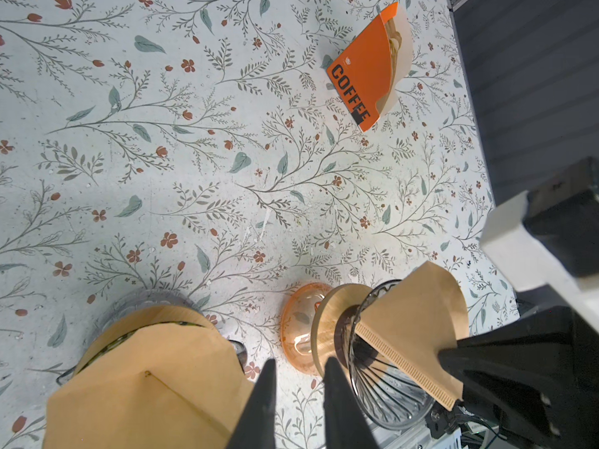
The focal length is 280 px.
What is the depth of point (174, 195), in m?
0.317
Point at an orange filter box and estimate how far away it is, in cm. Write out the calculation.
Position in the image: (365, 73)
Opposite edges: (353, 40), (396, 83)
Apparent span = sqrt((396 - 353)**2 + (83 - 40)**2) = 61 px
Physical span ~ 8.2 cm
Distance from the camera = focal length * physical span / apparent span = 280 * 8.2 / 61 = 37.6 cm
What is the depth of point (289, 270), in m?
0.369
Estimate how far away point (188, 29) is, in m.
0.352
